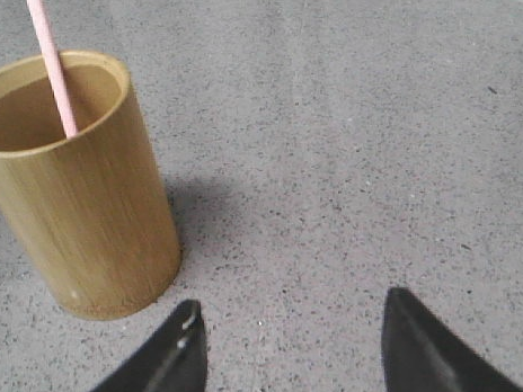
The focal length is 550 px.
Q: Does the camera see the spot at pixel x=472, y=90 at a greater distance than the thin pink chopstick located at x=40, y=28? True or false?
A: true
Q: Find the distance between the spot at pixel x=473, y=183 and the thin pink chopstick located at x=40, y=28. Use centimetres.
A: I get 28.2 cm.
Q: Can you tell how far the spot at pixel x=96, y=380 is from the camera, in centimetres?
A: Roughly 30.1 cm from the viewpoint.
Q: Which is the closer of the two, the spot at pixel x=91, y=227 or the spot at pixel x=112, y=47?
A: The closer one is the spot at pixel x=91, y=227.
